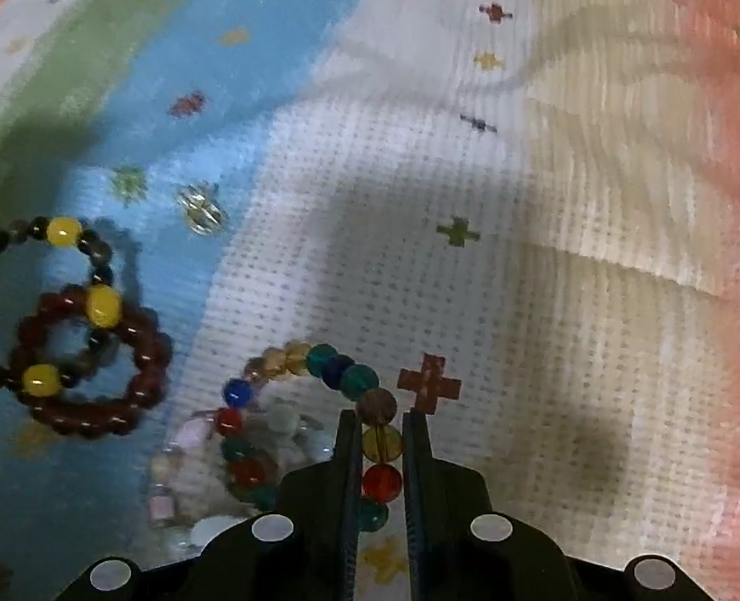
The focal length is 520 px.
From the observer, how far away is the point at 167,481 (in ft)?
0.523

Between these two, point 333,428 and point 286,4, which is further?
point 286,4

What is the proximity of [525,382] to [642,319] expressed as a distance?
5.3 centimetres

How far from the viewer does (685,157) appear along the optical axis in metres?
0.206

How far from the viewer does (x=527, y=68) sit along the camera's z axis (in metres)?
0.236

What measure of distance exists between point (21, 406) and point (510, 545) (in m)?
0.190

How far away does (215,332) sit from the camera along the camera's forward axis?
0.596 feet

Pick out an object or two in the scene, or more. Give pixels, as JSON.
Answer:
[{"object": "multicolour bracelet", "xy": [305, 422]}, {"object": "pale bracelet", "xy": [196, 470]}]

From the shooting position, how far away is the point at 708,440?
0.153 meters

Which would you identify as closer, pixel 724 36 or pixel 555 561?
pixel 555 561

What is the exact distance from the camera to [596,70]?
0.768 ft

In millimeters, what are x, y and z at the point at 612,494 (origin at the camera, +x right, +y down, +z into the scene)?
(78, 63, 149)

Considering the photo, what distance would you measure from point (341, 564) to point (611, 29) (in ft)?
1.006

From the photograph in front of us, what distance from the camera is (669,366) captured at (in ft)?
0.542

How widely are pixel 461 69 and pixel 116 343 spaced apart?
200mm

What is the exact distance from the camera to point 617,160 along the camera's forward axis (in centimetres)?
20.5

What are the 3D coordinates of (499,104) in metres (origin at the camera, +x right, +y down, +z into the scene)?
(0.058, -0.089, 0.221)
